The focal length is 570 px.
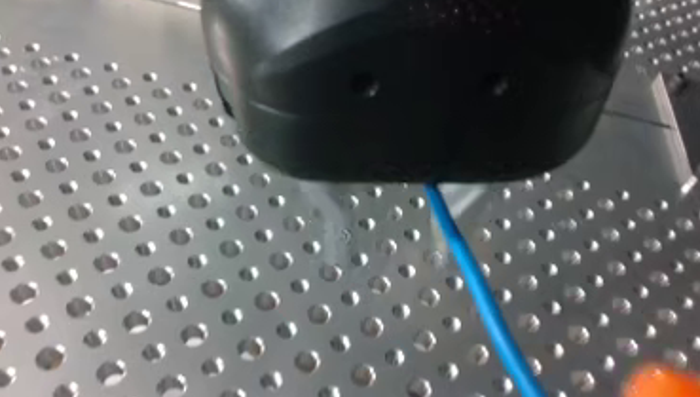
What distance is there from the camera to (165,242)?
0.730 ft

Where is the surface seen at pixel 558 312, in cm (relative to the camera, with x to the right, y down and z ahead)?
(8.4, 4.6, 23.0)

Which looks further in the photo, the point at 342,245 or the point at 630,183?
the point at 630,183

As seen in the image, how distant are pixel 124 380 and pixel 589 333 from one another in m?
0.17

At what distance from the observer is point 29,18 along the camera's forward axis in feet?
1.00

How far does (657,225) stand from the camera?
0.897ft

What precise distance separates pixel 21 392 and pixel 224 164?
0.12m

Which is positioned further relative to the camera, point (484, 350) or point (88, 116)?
point (88, 116)

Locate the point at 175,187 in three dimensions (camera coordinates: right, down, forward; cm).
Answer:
(-7.3, -0.5, 24.2)

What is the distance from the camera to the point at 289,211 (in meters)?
0.24

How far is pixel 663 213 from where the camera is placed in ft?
0.92

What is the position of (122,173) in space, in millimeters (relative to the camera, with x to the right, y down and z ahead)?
(-95, -10, 242)

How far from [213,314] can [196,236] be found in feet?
0.12

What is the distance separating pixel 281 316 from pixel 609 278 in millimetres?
142

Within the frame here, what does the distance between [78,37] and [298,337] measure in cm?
20.2

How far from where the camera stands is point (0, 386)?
176 millimetres

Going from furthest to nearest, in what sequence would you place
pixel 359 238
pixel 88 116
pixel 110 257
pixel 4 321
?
pixel 88 116, pixel 359 238, pixel 110 257, pixel 4 321

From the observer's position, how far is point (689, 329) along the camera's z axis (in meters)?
0.23

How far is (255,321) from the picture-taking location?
0.20 metres

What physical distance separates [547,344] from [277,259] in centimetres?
10.9

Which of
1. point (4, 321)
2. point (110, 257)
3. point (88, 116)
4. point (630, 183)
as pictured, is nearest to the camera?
point (4, 321)

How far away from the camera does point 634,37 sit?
15.72 inches

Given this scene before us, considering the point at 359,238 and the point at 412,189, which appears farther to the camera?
the point at 412,189
